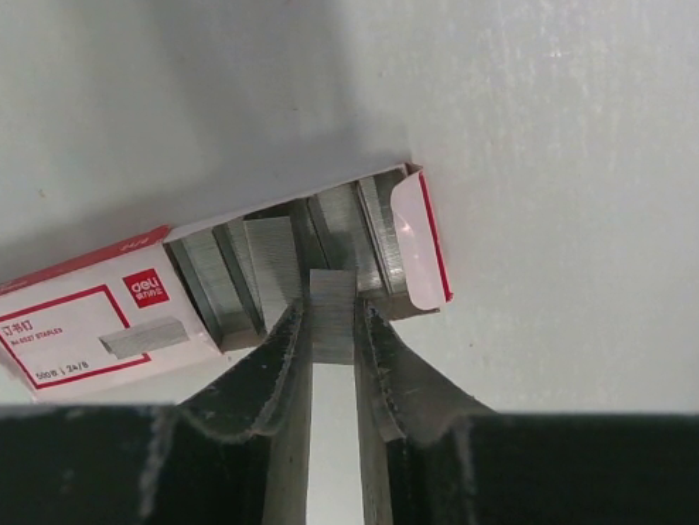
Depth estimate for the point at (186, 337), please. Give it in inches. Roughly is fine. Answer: 6 inches
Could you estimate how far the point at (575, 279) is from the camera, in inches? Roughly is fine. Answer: 6 inches
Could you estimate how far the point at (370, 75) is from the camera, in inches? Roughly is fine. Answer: 5 inches
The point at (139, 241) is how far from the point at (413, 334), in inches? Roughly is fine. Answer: 3 inches
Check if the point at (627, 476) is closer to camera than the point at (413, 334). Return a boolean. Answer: true
